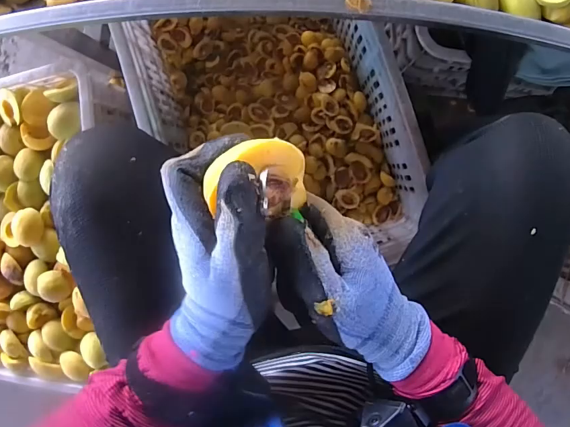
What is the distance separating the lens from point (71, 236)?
0.335 metres

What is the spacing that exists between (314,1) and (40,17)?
26.8 centimetres

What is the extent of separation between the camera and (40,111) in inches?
21.21

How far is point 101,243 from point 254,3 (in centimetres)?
24.8

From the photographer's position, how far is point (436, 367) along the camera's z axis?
0.266 meters

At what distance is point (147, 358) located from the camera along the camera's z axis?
258mm

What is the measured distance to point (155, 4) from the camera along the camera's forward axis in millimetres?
325

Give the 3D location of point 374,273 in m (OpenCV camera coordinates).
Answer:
(0.057, 0.038, 0.256)

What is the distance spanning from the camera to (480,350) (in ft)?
1.059

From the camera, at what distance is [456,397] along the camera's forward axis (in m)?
0.266

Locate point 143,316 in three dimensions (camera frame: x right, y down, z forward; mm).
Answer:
(-123, 93, 342)

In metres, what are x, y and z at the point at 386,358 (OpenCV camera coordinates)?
(0.072, 0.099, 0.267)

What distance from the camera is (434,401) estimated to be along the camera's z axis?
0.885 feet

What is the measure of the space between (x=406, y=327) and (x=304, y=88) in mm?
514

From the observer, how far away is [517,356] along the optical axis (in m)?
0.345
